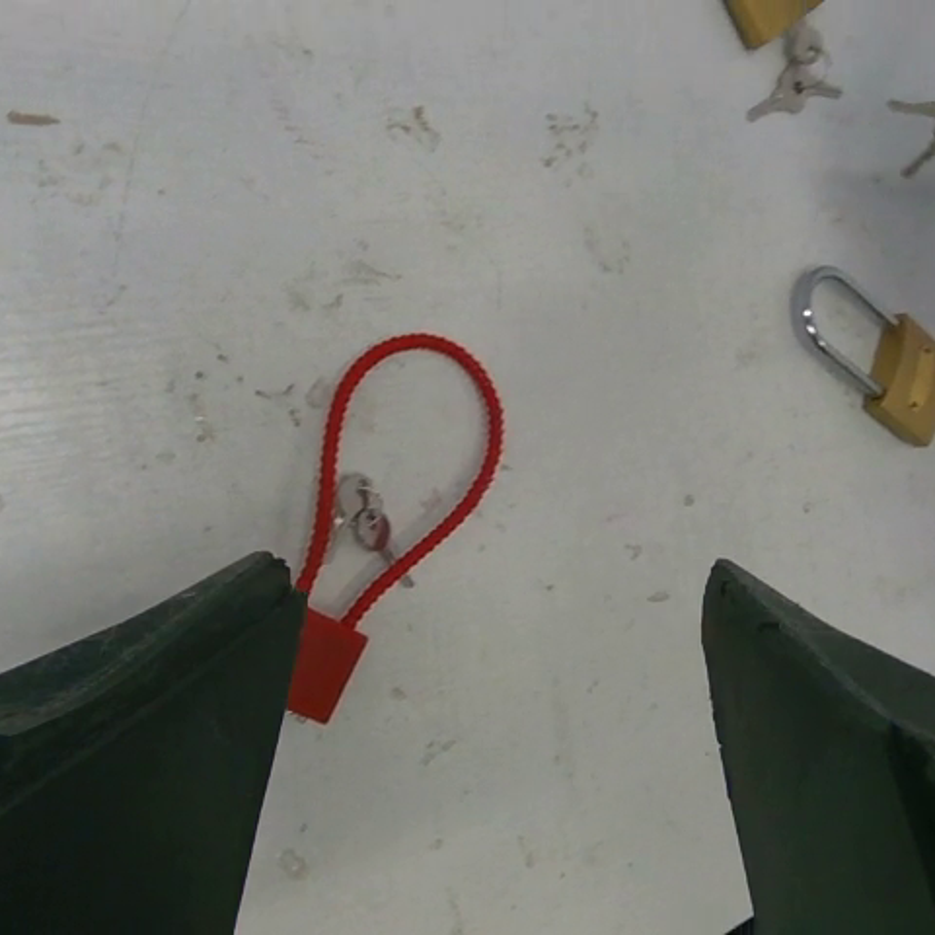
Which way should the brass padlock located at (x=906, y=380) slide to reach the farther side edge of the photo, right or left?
left
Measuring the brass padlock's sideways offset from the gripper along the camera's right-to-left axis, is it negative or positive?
negative
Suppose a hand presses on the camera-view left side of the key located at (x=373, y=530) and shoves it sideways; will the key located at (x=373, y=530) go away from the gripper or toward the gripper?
toward the gripper
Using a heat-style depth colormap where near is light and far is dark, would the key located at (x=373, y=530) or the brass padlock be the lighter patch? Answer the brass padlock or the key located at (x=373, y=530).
the key
